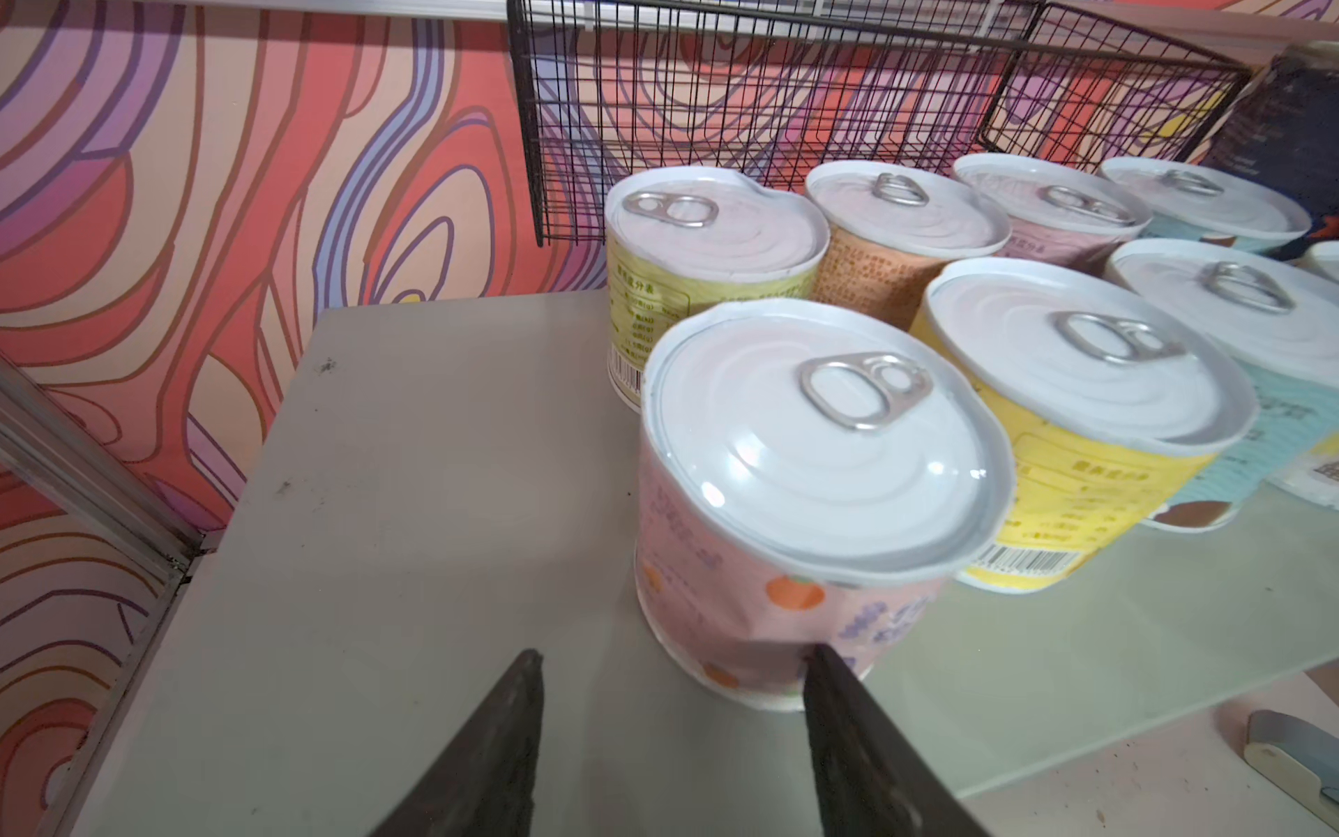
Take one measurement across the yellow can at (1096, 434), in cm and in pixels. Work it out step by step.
True span ≈ 7.7 cm
Edge pixels: (1064, 269), (1117, 538)
Span in the image = √((1117 - 1064)² + (538 - 269)²) = 274 px
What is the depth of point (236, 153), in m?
0.324
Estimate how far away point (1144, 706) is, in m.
0.121
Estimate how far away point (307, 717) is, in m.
0.107
